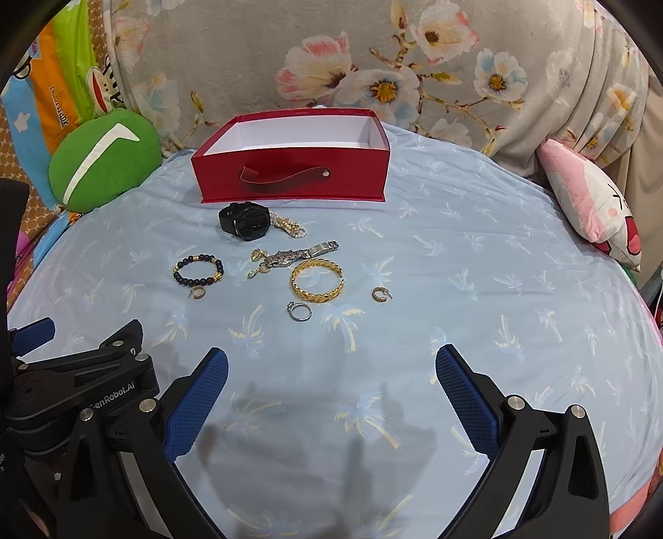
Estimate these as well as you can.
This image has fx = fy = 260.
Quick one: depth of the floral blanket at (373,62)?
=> Approximately 16.9in
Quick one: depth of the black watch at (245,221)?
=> Approximately 12.1in
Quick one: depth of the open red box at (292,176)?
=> Approximately 13.9in
